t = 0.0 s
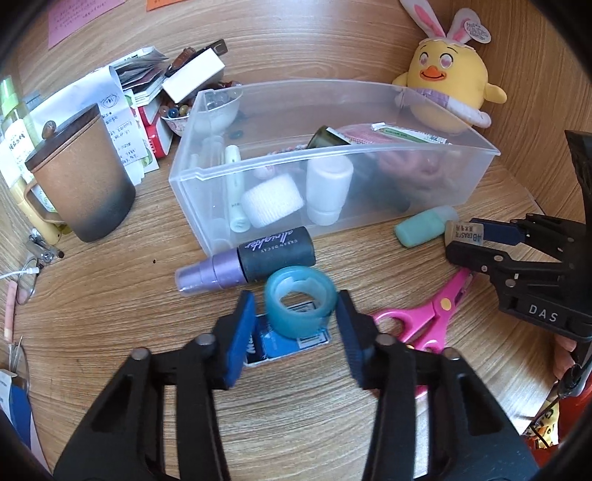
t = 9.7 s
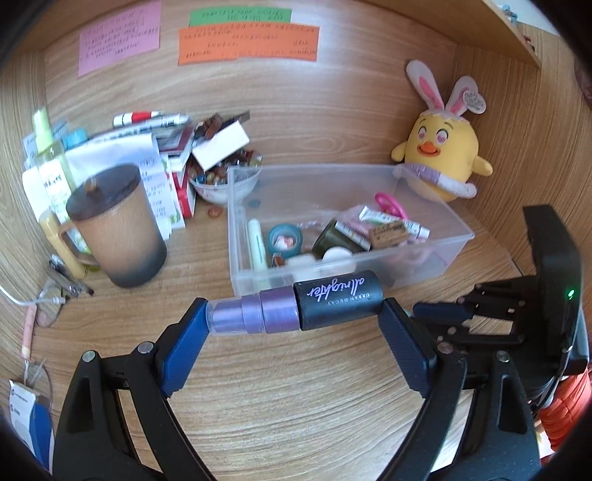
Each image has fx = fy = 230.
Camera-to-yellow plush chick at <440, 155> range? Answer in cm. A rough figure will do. 30
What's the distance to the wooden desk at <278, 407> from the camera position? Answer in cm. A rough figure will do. 14
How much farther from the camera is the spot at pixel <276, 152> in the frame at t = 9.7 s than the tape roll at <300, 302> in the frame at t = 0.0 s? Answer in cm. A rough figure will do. 23
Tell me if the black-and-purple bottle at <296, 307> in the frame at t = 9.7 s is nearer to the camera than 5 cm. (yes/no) no
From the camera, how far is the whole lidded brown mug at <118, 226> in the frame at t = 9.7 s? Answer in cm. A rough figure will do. 16
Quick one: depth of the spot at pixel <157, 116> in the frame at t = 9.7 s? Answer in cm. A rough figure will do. 24
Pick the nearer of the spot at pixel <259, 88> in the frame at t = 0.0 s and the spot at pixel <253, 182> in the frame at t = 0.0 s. spot at pixel <253, 182> in the frame at t = 0.0 s
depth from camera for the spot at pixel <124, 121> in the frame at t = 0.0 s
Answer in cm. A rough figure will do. 16
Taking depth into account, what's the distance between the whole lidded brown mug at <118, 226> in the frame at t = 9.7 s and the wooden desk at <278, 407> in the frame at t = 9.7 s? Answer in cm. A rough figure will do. 20
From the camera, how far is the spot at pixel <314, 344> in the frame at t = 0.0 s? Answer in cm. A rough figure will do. 11
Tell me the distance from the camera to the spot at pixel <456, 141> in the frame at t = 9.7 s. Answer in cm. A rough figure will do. 28
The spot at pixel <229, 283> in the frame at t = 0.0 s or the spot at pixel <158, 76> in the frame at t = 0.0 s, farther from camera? spot at pixel <158, 76> in the frame at t = 0.0 s
